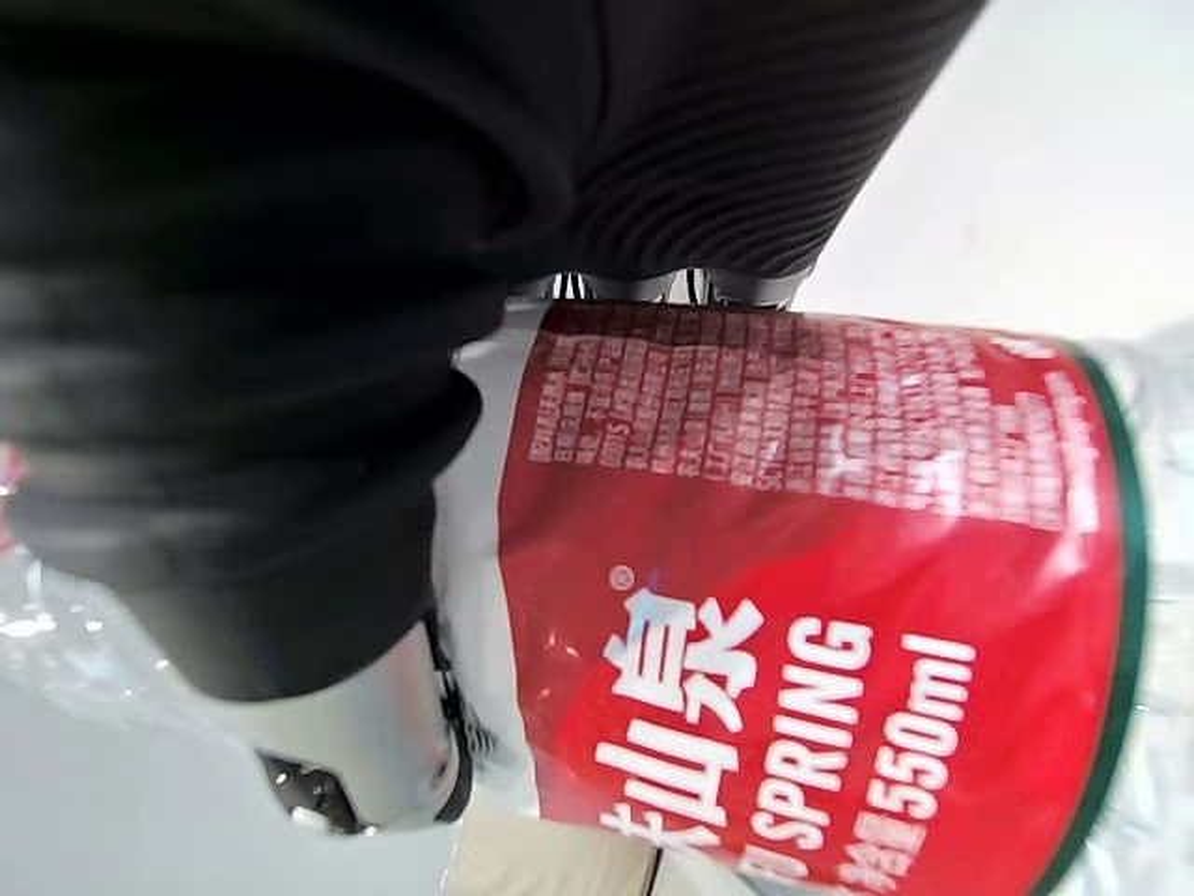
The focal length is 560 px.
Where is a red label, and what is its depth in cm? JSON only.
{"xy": [803, 562], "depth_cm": 6.6}
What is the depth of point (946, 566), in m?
0.064
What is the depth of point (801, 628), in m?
0.066
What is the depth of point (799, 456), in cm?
7.0
